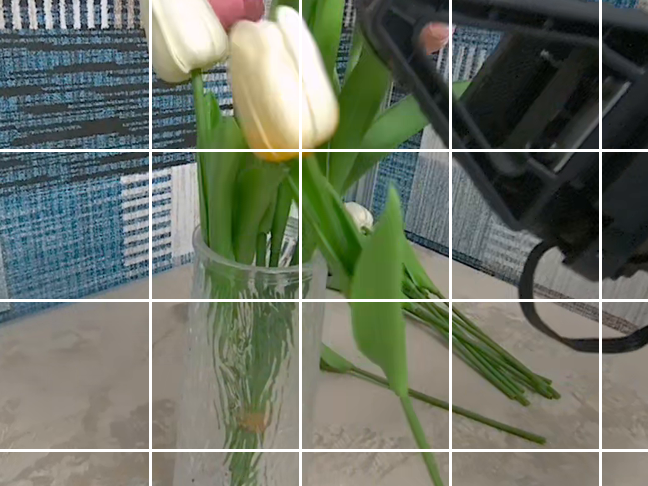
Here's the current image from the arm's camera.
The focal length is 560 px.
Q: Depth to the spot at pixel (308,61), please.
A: 8.0 inches
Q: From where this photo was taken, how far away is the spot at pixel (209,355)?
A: 10.3 inches
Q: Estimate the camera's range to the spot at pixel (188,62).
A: 9.6 inches
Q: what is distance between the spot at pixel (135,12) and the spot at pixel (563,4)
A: 19.5 inches
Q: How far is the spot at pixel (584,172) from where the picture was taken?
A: 7.5 inches
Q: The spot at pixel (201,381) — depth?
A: 10.6 inches
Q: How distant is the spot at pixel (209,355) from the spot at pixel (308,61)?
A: 5.3 inches
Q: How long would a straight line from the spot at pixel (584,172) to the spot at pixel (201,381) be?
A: 7.2 inches
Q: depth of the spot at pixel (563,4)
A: 7.1 inches
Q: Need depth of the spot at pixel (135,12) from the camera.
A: 22.5 inches
